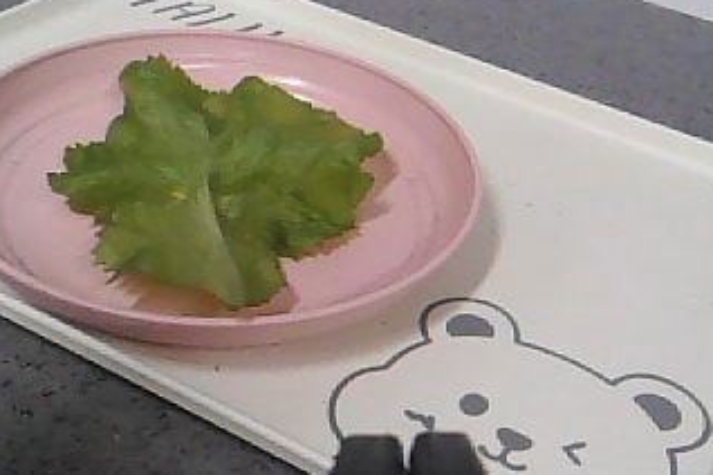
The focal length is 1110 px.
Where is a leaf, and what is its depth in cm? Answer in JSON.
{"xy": [209, 184], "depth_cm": 39.2}
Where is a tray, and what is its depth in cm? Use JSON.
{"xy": [617, 323], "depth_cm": 41.2}
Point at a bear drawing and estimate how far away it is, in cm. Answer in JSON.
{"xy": [577, 446], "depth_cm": 35.8}
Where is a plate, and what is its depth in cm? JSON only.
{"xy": [10, 137], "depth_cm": 43.3}
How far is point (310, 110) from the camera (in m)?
0.468
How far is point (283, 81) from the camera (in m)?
0.493
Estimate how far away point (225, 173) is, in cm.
40.9
